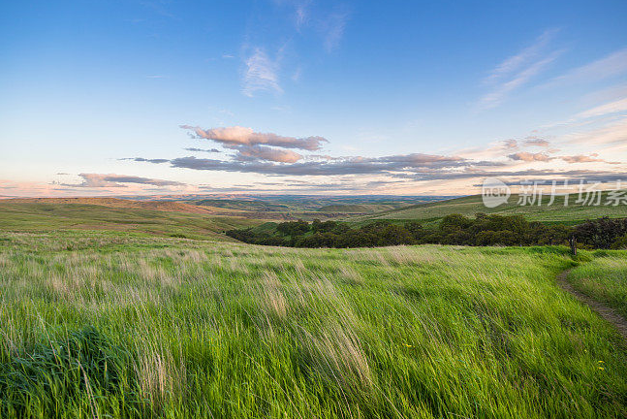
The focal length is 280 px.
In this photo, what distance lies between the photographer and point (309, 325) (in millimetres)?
3363

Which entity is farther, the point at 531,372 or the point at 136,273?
the point at 136,273

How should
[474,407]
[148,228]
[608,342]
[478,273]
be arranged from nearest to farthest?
[474,407] → [608,342] → [478,273] → [148,228]

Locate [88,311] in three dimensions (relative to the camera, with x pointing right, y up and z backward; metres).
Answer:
(-2.96, -1.34, -3.74)

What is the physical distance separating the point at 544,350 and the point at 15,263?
13845mm

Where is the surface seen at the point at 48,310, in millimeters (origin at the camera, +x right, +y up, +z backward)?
(-3721, -1420, -3987)

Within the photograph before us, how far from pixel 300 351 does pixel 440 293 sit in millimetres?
3421

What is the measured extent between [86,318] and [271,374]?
2734 millimetres

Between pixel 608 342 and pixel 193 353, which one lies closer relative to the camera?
pixel 193 353

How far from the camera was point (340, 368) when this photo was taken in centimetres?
245

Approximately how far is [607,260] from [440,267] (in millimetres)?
9530

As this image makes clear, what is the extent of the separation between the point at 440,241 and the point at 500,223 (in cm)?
1095

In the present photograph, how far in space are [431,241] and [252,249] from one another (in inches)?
1585

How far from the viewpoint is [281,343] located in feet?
9.54

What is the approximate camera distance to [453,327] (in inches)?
142

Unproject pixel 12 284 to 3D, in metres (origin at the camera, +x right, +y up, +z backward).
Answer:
(-6.21, -1.54, -5.80)

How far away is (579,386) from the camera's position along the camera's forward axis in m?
2.68

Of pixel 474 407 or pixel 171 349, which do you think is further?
pixel 171 349

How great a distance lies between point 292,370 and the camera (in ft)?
8.16

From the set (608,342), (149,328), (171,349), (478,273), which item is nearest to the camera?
(171,349)

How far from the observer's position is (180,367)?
241 cm

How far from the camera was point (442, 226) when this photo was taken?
60.0 m

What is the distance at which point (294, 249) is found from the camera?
1919 centimetres
